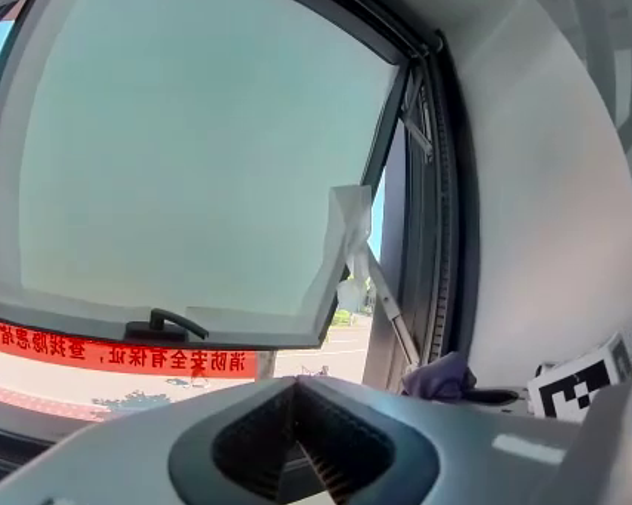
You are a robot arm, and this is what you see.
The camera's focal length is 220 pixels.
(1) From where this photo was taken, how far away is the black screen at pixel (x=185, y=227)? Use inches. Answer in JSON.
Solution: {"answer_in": null}
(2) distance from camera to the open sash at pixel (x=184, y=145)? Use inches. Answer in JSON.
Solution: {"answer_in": 13.3}
